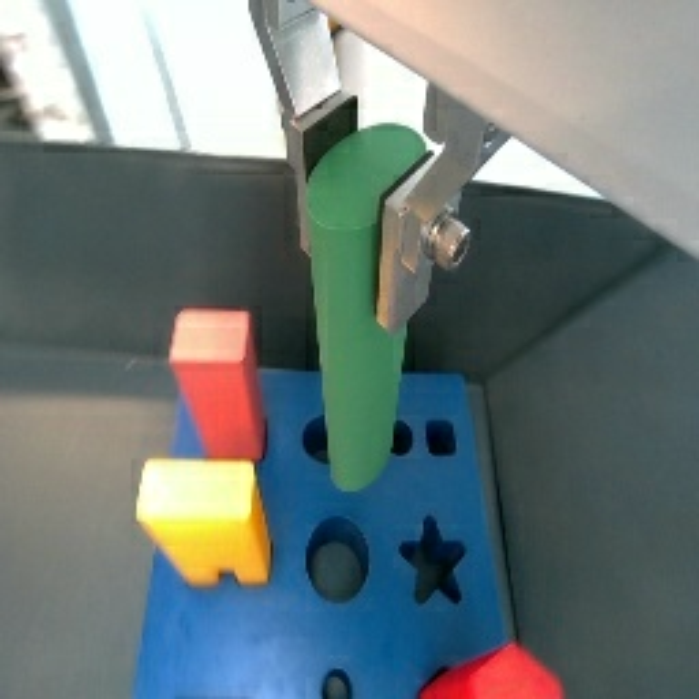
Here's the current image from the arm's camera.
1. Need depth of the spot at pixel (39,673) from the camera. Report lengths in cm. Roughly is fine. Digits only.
29
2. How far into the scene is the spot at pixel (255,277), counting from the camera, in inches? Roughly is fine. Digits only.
14
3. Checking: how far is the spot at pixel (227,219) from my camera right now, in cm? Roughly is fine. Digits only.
33
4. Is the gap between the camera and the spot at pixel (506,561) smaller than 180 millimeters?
Nope.
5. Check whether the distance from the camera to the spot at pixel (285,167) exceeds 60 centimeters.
Nope.
